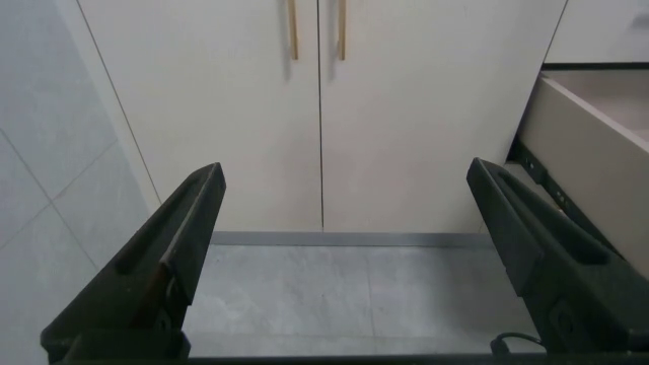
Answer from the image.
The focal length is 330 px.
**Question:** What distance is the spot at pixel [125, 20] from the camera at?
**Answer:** About 56.5 centimetres from the camera.

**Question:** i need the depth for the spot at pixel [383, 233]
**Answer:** About 96.5 centimetres.

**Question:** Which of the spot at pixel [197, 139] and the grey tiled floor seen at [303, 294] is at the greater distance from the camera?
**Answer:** That would be the grey tiled floor seen at [303, 294].

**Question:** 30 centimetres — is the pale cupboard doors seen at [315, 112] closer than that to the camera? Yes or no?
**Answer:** No.

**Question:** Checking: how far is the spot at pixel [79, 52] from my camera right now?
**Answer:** About 59.7 centimetres.

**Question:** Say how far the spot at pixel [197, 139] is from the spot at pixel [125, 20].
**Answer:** About 24.6 centimetres, straight-line.

